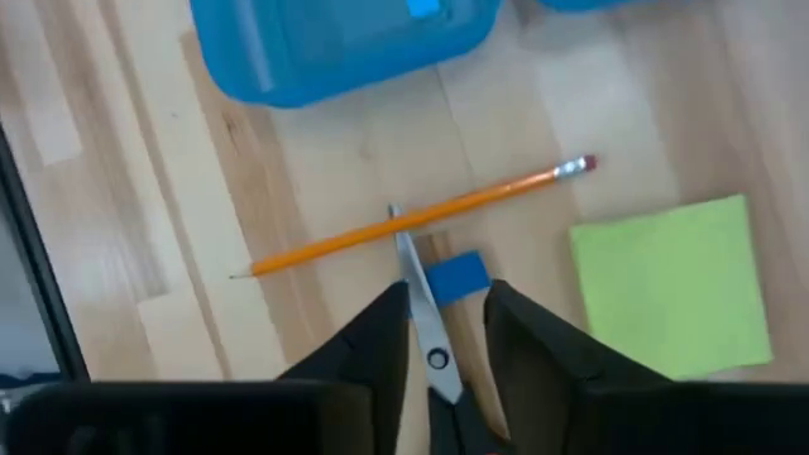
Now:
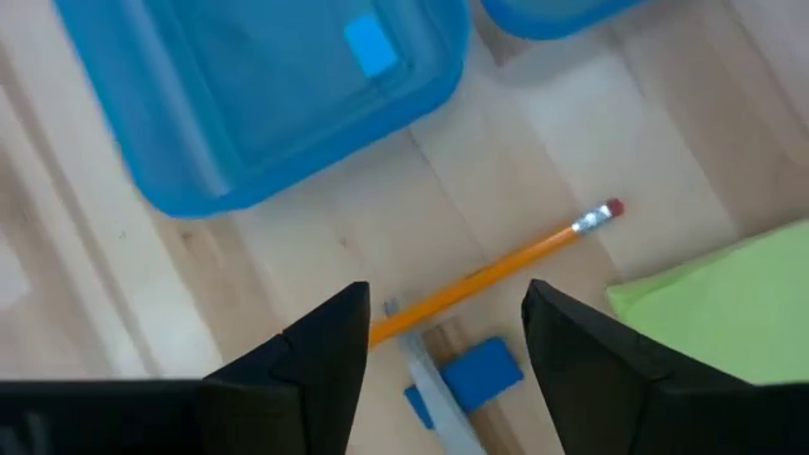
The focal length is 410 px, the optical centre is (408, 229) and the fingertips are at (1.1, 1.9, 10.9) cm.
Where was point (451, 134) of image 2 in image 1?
[471, 79]
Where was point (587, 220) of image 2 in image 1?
[565, 169]
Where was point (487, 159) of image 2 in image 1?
[495, 105]
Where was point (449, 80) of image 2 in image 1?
[480, 31]
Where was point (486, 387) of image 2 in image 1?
[457, 289]
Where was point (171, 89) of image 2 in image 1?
out of view
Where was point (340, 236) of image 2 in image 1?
[361, 149]
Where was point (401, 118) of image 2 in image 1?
[434, 56]
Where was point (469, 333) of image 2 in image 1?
[452, 244]
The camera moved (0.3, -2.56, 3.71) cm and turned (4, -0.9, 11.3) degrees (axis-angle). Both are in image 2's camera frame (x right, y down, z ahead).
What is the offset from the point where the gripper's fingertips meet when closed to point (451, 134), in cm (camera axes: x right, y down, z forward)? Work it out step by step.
Match in image 1: (471, 79)
Lens distortion: small
With the camera's turn undone = (471, 79) rotated by (-4, 0.9, -11.3) degrees = (449, 101)
Shift in y = 101 − 134 = -33 px
Pixels from centre = 101 − 229 = -128 px
Depth = (focal length × move down − pixels from centre × move ahead) / shift = (410 × (-2.56) − (-128) × 3.71) / (-33) = (-1049.6 − (-474.88)) / (-33) = -574.72 / (-33) = 17.4 cm
Right of the camera = (x − centre x) × depth / focal length = (451 − 408) × 17.4 / 410 = 1.8 cm
Down from the camera = (y − centre y) × depth / focal length = (134 − 229) × 17.4 / 410 = -4.0 cm
From the fingertips = (right, down, depth) − fingertips = (1.8, -4.0, 17.4) − (1.1, 1.9, 10.9) = (0.7, -5.9, 6.5) cm
Would closing now pinch that exact spot? no
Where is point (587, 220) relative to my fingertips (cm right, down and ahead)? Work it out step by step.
Match in image 1: (565, 169)
Lens distortion: small
With the camera's turn undone = (565, 169) rotated by (-4, 0.9, -11.3) degrees = (559, 168)
Shift in y = 168 − 220 = -52 px
Pixels from centre = 168 − 229 = -61 px
Depth = (focal length × move down − pixels from centre × move ahead) / shift = (410 × (-2.56) − (-61) × 3.71) / (-52) = (-1049.6 − (-226.31)) / (-52) = -823.29 / (-52) = 15.8 cm
Right of the camera = (x − centre x) × depth / focal length = (587 − 408) × 15.8 / 410 = 6.9 cm
Down from the camera = (y − centre y) × depth / focal length = (220 − 229) × 15.8 / 410 = -0.3 cm
From the fingertips = (right, down, depth) − fingertips = (6.9, -0.3, 15.8) − (1.1, 1.9, 10.9) = (5.8, -2.2, 4.9) cm
Would closing now pinch that exact spot? no
